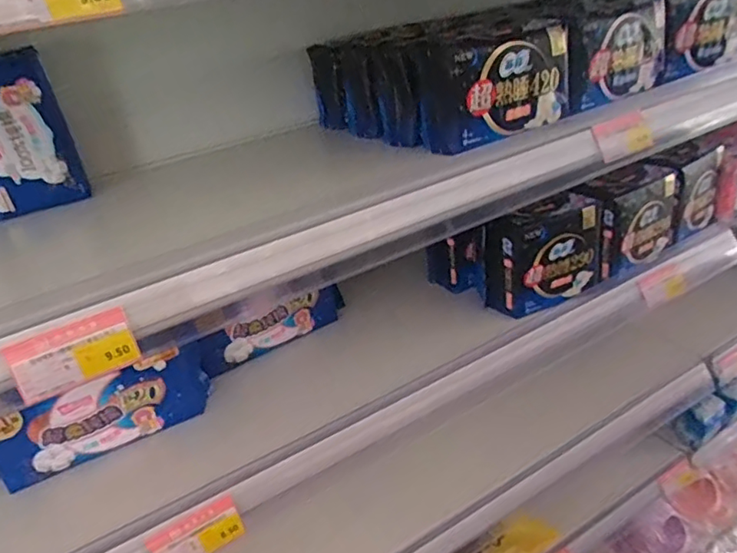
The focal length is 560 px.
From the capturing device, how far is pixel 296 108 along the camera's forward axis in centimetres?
70.3

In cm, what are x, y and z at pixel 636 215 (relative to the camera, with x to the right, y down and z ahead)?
(30.4, -6.9, 63.5)

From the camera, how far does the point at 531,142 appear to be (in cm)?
52.8

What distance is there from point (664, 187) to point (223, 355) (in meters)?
0.538

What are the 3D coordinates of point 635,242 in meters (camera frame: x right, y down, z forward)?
(0.312, -0.040, 0.656)

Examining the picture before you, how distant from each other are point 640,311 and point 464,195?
343 mm

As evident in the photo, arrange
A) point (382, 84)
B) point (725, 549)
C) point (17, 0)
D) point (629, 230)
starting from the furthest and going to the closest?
point (725, 549)
point (629, 230)
point (382, 84)
point (17, 0)

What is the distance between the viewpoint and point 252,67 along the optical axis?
673 millimetres

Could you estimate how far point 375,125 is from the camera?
0.616 metres

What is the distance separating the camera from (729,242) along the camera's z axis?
2.453 ft

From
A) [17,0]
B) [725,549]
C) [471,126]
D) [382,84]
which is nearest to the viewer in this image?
[17,0]

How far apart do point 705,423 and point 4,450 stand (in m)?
1.013

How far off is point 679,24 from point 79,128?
0.650m

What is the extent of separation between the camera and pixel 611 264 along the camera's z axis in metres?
0.651

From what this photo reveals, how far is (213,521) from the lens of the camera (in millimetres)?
464

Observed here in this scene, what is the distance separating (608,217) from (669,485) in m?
0.628

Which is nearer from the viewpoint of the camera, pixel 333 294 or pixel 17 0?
pixel 17 0

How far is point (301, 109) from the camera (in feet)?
2.308

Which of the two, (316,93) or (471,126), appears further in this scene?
(316,93)

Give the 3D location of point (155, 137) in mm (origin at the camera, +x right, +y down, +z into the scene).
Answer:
(-243, -158, 641)

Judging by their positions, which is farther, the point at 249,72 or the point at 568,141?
the point at 249,72

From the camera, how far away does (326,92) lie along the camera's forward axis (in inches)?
26.69

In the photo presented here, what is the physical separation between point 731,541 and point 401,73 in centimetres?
111.0
